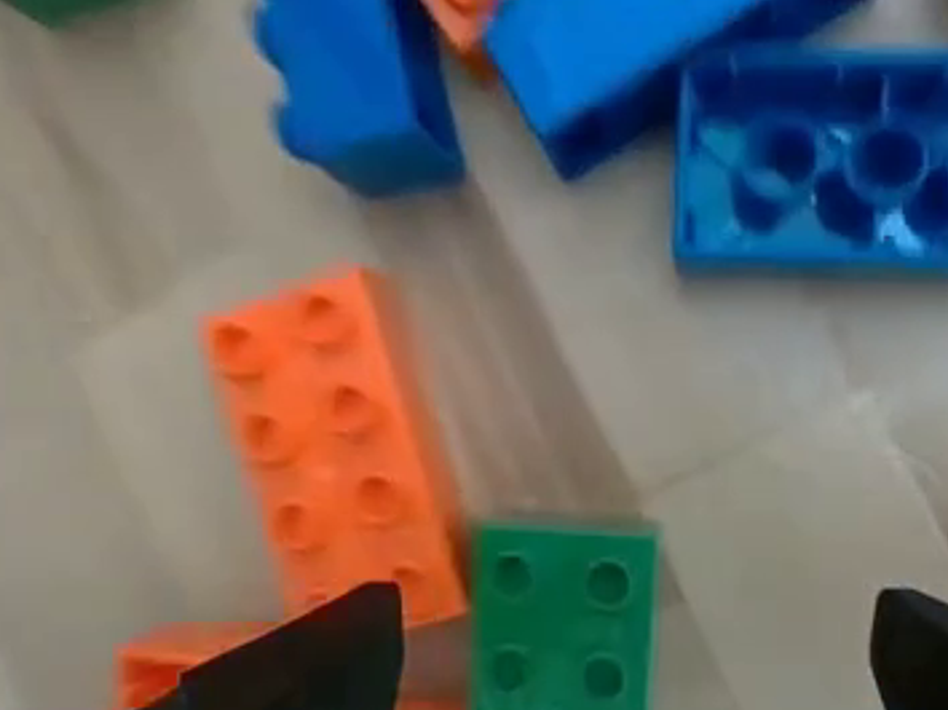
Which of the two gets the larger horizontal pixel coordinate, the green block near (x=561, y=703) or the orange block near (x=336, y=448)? the green block
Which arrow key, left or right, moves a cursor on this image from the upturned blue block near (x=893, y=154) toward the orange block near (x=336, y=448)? left
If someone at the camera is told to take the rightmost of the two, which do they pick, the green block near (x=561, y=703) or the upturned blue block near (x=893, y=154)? the upturned blue block
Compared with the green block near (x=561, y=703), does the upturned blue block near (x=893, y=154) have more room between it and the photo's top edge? no
